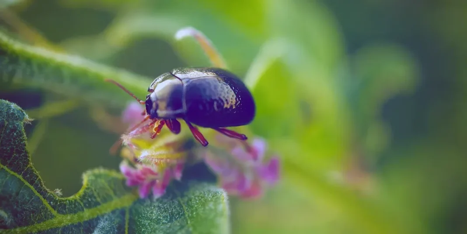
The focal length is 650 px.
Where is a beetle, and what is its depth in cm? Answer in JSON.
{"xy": [198, 101], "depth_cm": 4.5}
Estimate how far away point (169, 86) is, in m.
0.045
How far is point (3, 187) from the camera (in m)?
0.040
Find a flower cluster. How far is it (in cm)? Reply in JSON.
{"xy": [173, 156], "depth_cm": 4.6}
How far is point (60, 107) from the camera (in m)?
0.054
